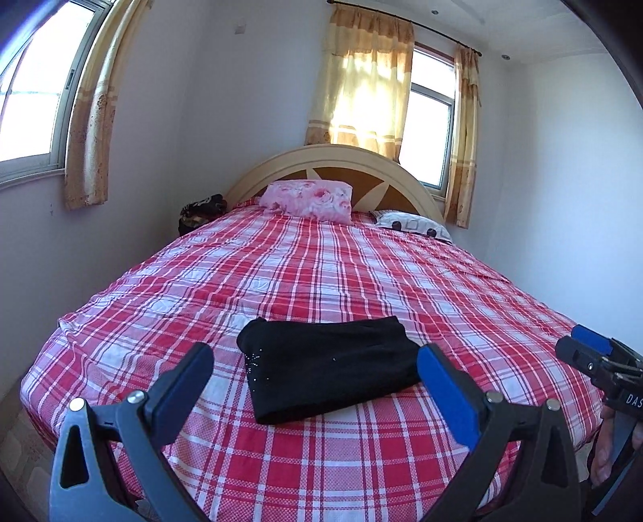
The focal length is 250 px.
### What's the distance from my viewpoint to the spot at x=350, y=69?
149.7 centimetres.

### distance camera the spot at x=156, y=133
131.1 centimetres.

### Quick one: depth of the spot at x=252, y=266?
66.2 centimetres.

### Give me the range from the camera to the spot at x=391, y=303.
57.9 centimetres.

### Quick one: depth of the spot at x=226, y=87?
153.1 centimetres.

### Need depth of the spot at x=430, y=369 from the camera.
9.3 centimetres.

